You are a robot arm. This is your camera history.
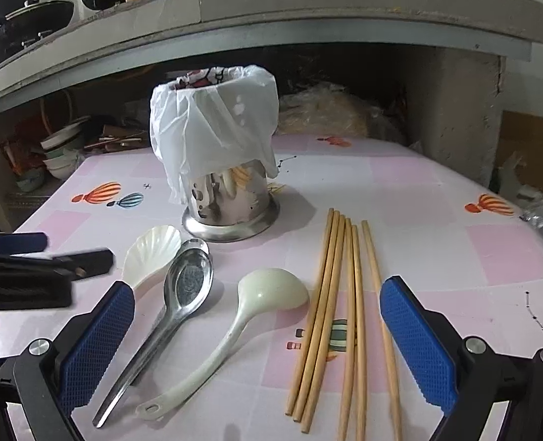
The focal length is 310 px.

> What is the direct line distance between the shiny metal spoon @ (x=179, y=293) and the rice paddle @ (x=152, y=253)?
7.5 centimetres
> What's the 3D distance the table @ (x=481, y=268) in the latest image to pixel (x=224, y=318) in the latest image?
25.0 centimetres
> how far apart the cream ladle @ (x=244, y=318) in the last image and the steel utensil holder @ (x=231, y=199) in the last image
14.1 centimetres
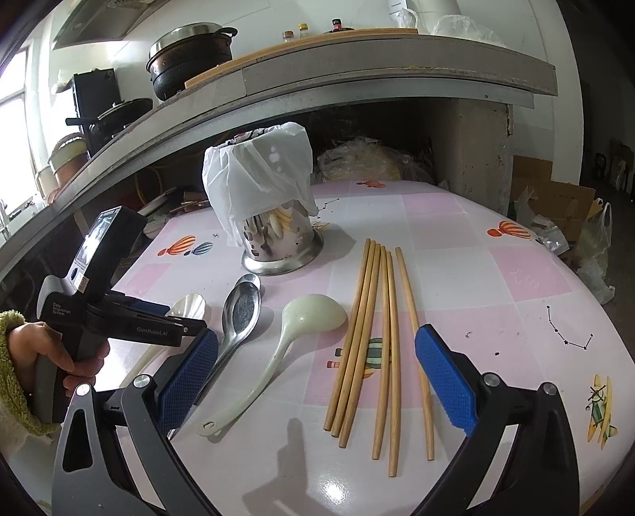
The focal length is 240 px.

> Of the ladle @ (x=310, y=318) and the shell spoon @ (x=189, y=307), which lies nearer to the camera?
the ladle
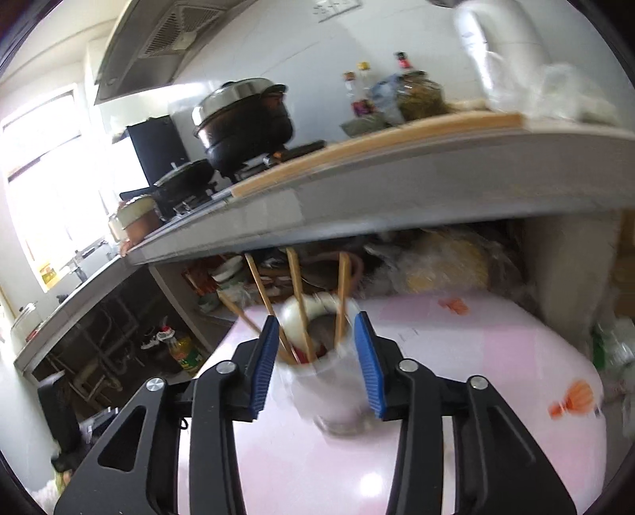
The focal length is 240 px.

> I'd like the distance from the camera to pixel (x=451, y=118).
20.8 centimetres
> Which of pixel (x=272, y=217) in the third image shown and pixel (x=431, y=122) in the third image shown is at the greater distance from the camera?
pixel (x=272, y=217) in the third image shown
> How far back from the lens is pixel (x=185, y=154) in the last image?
117.6 centimetres
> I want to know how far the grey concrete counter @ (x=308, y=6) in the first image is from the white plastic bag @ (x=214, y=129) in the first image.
24.4 centimetres
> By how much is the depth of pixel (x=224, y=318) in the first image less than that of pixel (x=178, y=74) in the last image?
63.8 centimetres
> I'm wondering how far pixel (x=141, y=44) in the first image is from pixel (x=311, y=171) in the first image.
34.9 centimetres
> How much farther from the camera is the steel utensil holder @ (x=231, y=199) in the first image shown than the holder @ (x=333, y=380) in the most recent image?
11.1 centimetres
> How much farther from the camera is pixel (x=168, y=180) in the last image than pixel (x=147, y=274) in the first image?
46.3 centimetres
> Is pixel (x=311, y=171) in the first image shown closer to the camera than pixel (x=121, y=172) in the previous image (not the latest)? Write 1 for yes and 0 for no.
1
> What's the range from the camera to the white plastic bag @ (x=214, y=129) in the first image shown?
25.7 centimetres
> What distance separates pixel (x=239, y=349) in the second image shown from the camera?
21.6 centimetres
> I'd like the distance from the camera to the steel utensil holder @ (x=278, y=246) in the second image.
29.9 centimetres
